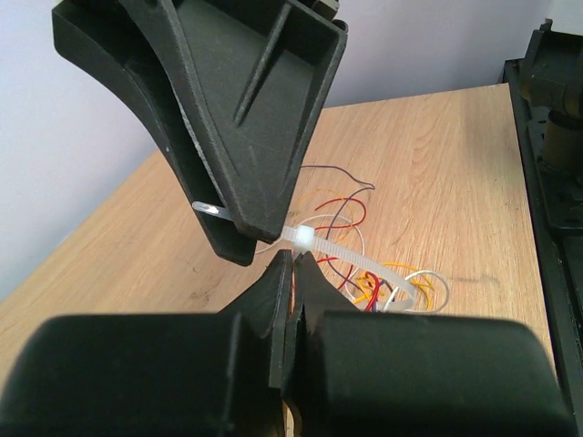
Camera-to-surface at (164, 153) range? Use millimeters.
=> 133 millimeters
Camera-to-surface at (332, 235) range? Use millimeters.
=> 433 millimeters
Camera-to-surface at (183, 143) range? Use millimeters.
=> 130 millimeters
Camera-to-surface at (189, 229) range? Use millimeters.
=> 536 millimeters
